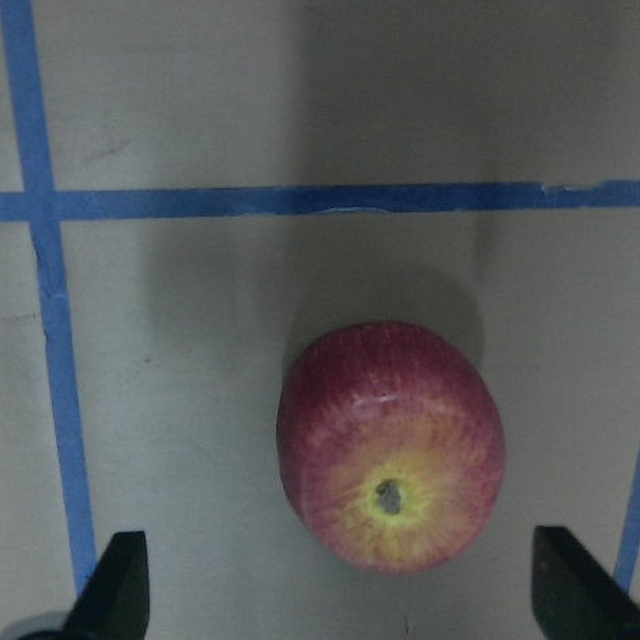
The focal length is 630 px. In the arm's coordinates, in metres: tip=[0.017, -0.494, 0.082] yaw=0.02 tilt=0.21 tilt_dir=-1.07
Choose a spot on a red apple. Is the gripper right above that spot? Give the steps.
Red apple: at (390, 436)
Where the gripper would land: (318, 478)
Gap right in the picture ≈ 0.021 m
Gap up in the picture ≈ 0.014 m
Picture right, in the arm's axes = (cos(yaw), sin(yaw)) = (cos(0.02), sin(0.02)) = (1.000, 0.020)
Picture up, in the arm's axes = (-sin(yaw), cos(yaw)) = (-0.020, 1.000)
Move = gap right × picture right + gap up × picture up = 0.021 × (1.000, 0.020) + 0.014 × (-0.020, 1.000) = (0.021, 0.014) m
Goal = tip + move = (0.017, -0.494) + (0.021, 0.014) = (0.038, -0.480) m
Length of the move = √(0.021² + 0.014²) = 0.025 m
Lined up (within 0.02 m)? 0.025 ≥ 0.02, so no
